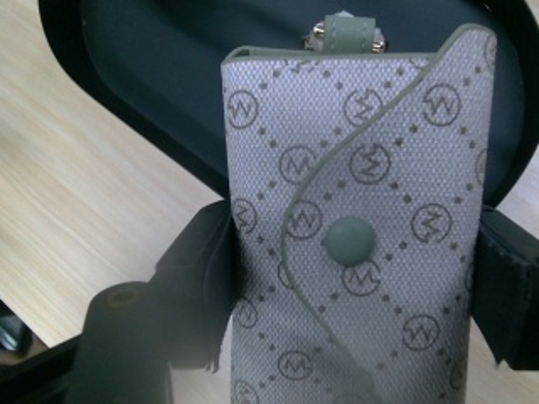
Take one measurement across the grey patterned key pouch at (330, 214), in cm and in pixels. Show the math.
Actual span ≈ 5.1 cm
Opposite edges: (233, 214), (479, 214)
Span in pixels = 479 - 233 = 246 px
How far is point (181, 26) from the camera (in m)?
0.224
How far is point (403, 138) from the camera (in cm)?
6.9
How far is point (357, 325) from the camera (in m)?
0.076
